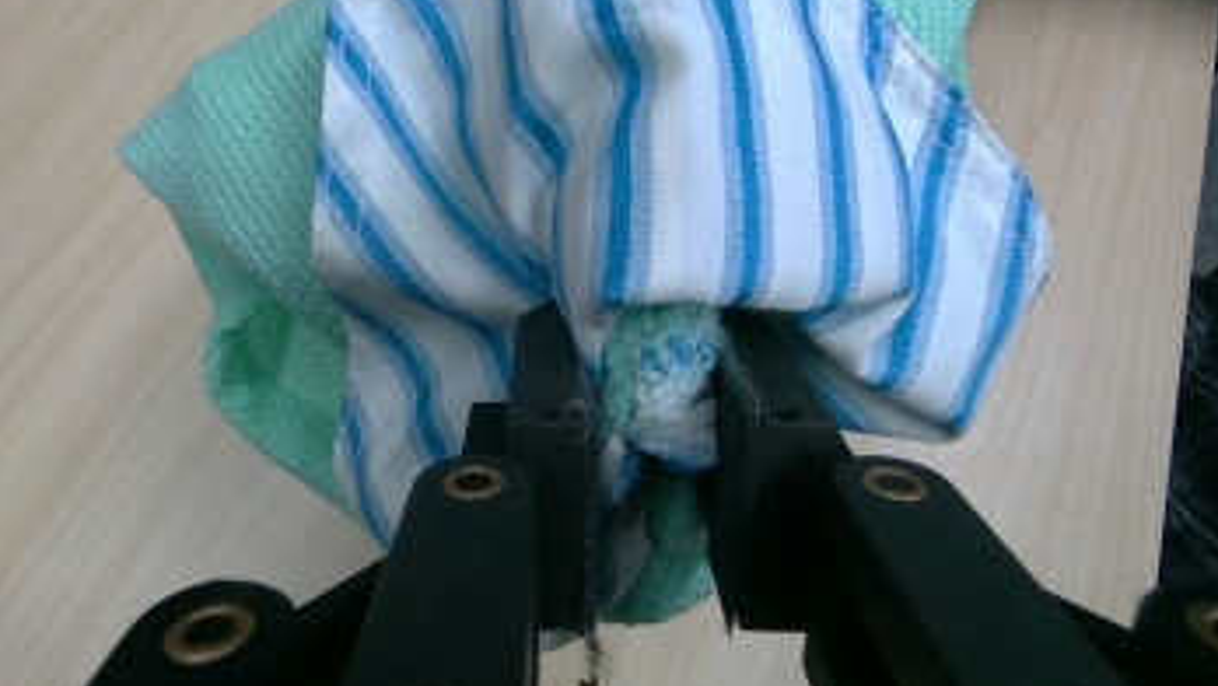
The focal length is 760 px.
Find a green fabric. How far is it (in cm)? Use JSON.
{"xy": [229, 131], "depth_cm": 11.1}
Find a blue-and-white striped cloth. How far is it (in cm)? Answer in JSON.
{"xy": [645, 124], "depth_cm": 8.3}
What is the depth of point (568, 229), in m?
0.087
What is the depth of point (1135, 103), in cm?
30.5
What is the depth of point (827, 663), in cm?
7.2
